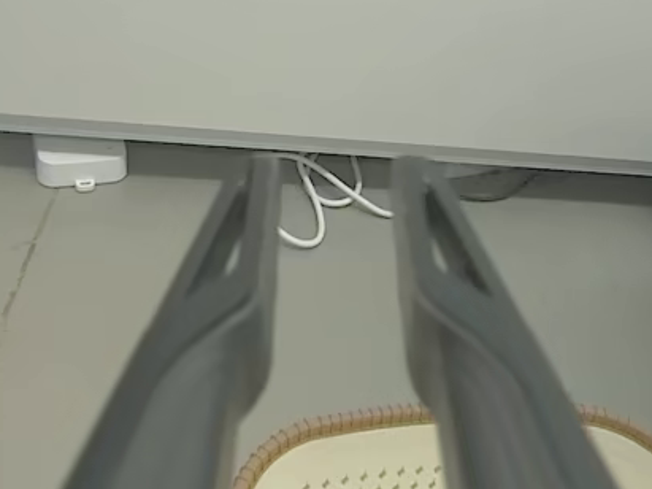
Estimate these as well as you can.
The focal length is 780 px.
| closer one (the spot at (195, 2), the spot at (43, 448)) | the spot at (43, 448) |
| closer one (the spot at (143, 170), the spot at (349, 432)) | the spot at (349, 432) |
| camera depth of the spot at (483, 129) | 0.84 metres |
